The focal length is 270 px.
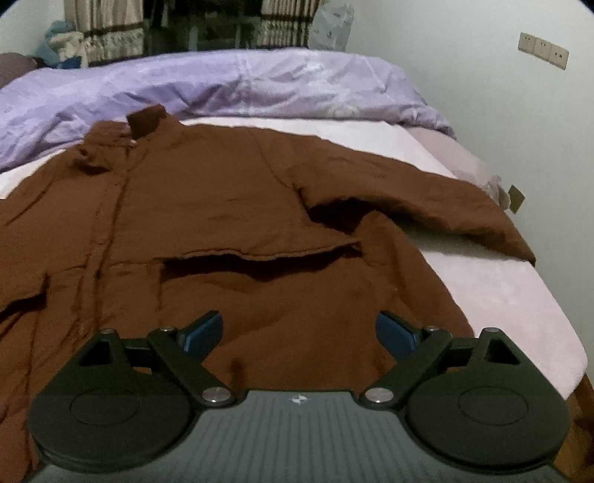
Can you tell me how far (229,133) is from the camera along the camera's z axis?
0.389m

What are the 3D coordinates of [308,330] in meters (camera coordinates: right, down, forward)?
(0.007, 0.058, 0.185)

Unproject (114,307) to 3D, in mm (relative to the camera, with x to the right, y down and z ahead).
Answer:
(-141, 46, 174)

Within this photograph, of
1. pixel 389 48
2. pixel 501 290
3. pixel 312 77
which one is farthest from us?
pixel 389 48

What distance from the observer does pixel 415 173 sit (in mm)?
370

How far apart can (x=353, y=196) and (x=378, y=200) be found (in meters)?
0.026

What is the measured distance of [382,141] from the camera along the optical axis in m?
0.484

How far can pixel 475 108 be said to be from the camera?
95.9cm

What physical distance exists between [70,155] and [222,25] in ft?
11.353

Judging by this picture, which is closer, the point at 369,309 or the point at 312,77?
the point at 369,309

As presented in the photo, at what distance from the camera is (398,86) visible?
28.40 inches

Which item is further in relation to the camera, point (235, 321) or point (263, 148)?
point (263, 148)

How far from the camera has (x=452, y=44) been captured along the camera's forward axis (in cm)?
93.9

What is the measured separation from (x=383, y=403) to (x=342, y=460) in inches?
0.76

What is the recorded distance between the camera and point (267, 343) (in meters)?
0.176

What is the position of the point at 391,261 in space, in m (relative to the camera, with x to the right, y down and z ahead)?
(0.080, 0.012, 0.230)

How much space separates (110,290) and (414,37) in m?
1.800

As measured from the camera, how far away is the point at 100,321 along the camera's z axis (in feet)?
0.535

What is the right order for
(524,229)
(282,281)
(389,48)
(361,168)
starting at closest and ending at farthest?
(282,281)
(361,168)
(524,229)
(389,48)

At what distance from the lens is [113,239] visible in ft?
0.732

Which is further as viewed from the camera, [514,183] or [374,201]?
[514,183]

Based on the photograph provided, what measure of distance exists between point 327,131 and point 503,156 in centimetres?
90.8

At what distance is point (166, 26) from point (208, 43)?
0.639 m
